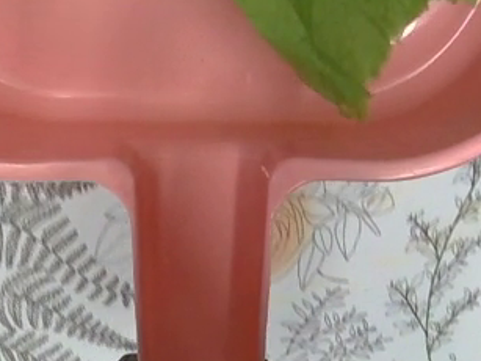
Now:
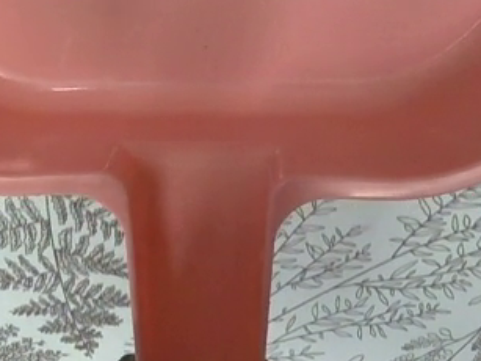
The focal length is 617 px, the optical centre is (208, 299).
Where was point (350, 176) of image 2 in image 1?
moved
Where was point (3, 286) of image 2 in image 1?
out of view
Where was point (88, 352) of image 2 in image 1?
out of view
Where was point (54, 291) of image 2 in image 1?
out of view
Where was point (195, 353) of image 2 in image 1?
moved
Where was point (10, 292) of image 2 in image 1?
out of view
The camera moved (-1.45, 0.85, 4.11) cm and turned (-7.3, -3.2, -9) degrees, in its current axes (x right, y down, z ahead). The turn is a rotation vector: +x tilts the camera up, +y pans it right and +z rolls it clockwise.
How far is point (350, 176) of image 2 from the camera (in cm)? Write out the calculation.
Same point in image 1: it moved, so can't triangulate
Depth by eye ≈ 10.5 cm
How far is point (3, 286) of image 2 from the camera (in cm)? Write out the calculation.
Same point in image 1: out of view, so can't triangulate
Depth by eye ≈ 19.9 cm
